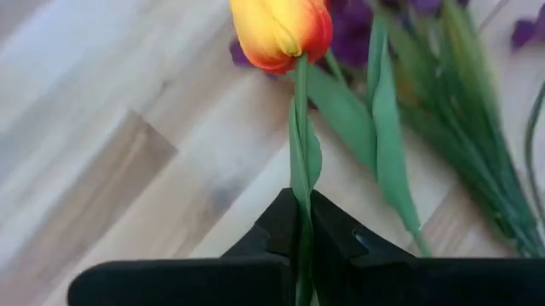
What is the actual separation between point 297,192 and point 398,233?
0.084 meters

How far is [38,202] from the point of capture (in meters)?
0.156

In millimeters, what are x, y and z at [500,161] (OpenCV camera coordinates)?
(119, 3, 145)

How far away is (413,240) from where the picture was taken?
14.9 cm

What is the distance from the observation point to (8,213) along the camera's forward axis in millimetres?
155

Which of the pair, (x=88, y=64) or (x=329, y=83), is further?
(x=88, y=64)

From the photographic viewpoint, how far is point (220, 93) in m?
0.164

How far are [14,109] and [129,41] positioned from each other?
7.9 centimetres

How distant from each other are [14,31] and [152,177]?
131 mm

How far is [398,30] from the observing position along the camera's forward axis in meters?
0.157

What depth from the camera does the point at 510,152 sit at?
155 mm

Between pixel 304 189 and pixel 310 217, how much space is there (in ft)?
0.036

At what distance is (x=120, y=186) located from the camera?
0.156m

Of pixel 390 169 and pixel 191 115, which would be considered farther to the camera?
pixel 191 115

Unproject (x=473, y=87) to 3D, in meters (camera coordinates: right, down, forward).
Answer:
(0.109, -0.038, 0.149)

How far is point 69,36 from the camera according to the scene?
17.1cm

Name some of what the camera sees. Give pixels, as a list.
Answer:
- orange tulip [281, 30]
